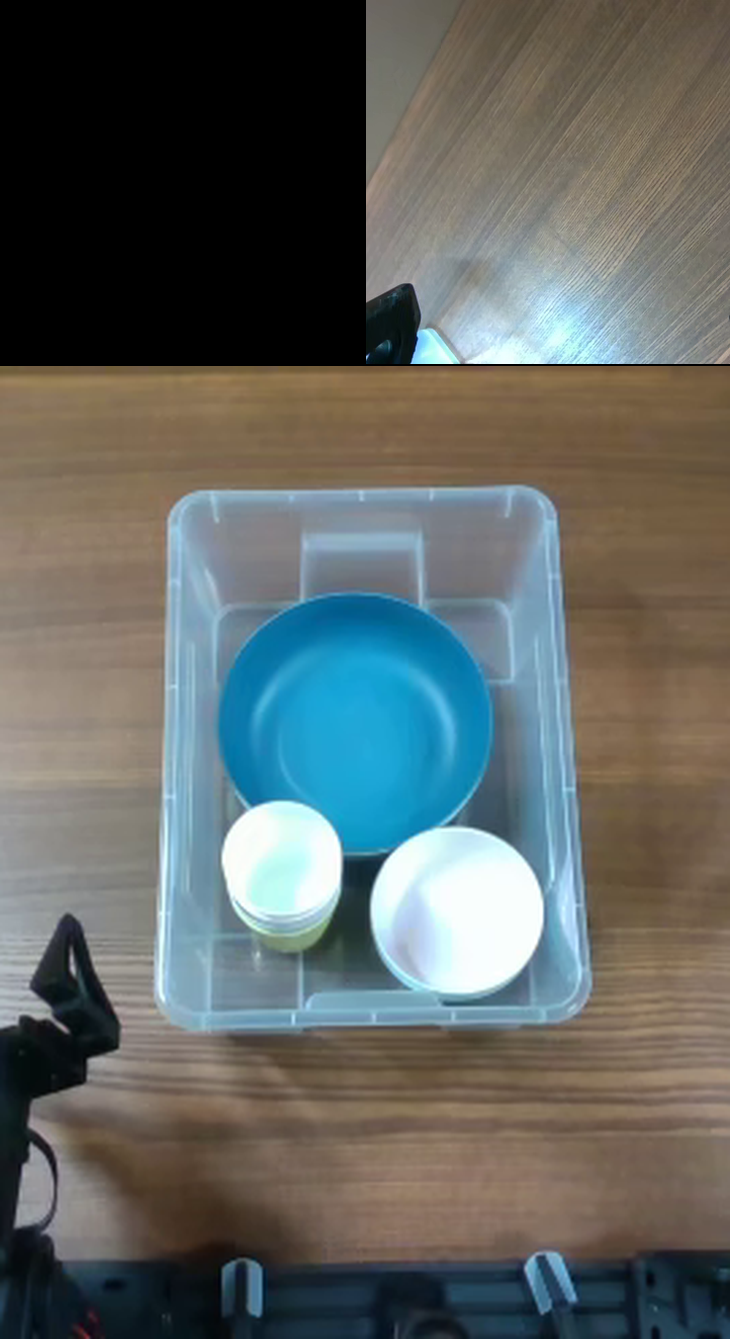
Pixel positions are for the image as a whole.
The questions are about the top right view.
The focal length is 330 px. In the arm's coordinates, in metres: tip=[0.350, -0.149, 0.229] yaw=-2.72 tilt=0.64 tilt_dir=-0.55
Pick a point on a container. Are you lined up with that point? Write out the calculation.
Container: pixel (430, 349)
Going straight down, the gripper lands at: (680, 238)
Offset right in the image ≈ -0.303 m
Offset up in the image ≈ -0.150 m
Image right, in the arm's axes = (cos(yaw), sin(yaw)) = (cos(-2.72), sin(-2.72)) = (-0.912, -0.409)
Image up, in the arm's axes = (-sin(yaw), cos(yaw)) = (0.409, -0.912)
Move = offset right × image right + offset up × image up = -0.303 × (-0.912, -0.409) + (-0.150) × (0.409, -0.912) = (0.215, 0.261) m
New position = tip + move = (0.350, -0.149) + (0.215, 0.261) = (0.565, 0.112) m
Distance to move = √(0.215² + 0.261²) = 0.338 m
Lined up (within 0.02 m)? 0.338 ≥ 0.02, so no
